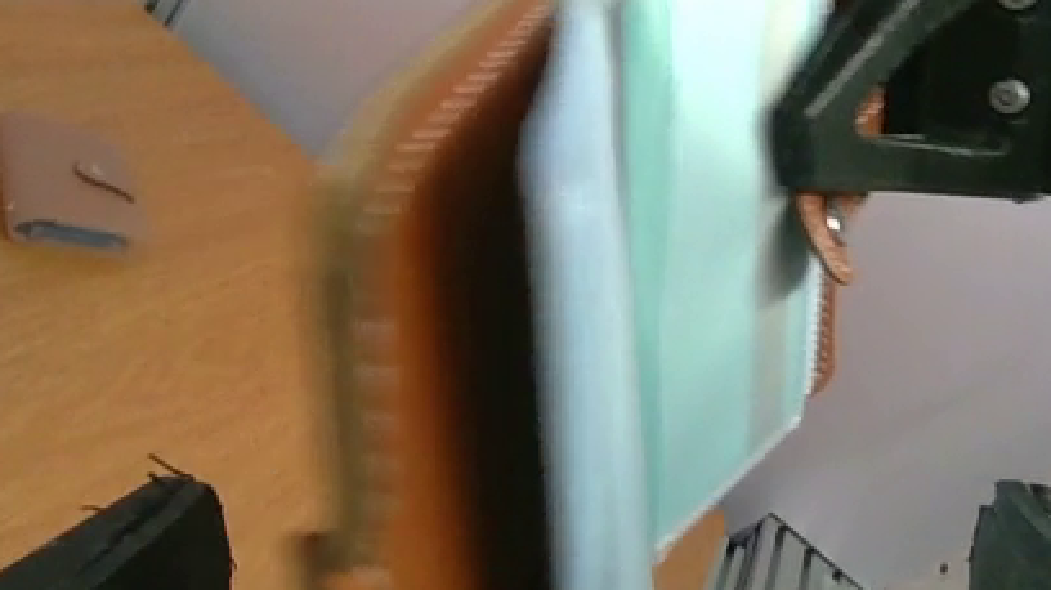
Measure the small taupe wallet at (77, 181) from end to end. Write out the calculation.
Physical size: about 7.8 cm
Edge pixels: (1, 181), (132, 181)
Apparent size = 132 - 1 = 131 px
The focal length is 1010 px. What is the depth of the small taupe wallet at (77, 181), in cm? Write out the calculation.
Depth = focal length * physical size / apparent size = 1010 * 7.8 / 131 = 60.1 cm
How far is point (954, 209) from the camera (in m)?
0.78
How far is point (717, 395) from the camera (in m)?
0.16
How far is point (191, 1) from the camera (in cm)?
94.0
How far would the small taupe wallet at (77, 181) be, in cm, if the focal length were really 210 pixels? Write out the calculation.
Depth = focal length * physical size / apparent size = 210 * 7.8 / 131 = 12.5 cm
